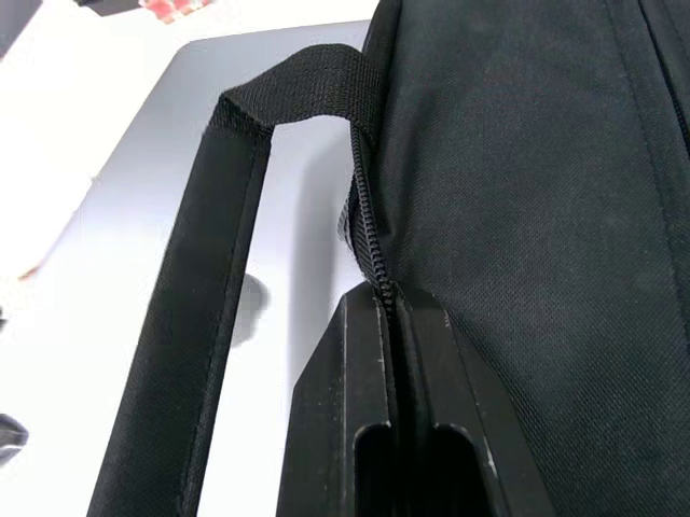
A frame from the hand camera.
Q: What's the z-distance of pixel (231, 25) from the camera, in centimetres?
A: Seen from the camera, pixel (231, 25) lies at a depth of 36 centimetres.
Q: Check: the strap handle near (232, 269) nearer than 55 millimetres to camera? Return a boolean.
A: false
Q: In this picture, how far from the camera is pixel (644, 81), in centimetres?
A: Looking through the camera, pixel (644, 81) is about 12 centimetres away.
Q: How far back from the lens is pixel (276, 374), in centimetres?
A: Looking through the camera, pixel (276, 374) is about 12 centimetres away.
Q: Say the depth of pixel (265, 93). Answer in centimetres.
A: From the viewpoint of this photo, pixel (265, 93) is 12 centimetres away.
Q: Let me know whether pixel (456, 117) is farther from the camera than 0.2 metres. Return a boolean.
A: false
